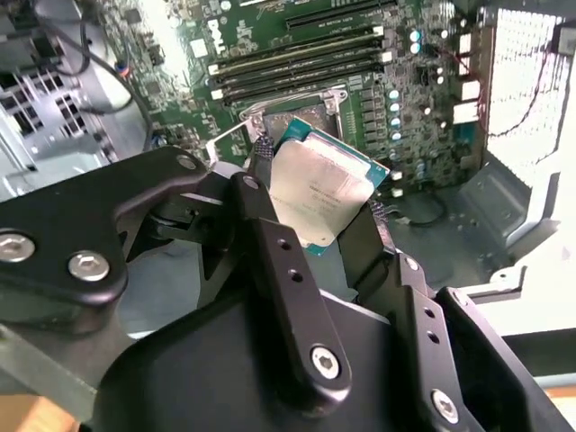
Q: Let me know whether the surface at x=236, y=59 is farther from the camera than 10cm. Return a boolean.
A: True
Q: Please determine how far apart the surface at x=71, y=245 and the surface at x=355, y=282 are.
A: 9.8cm.
Q: By what amount is the surface at x=355, y=282 deeper than the surface at x=71, y=245?
A: 7.0cm.
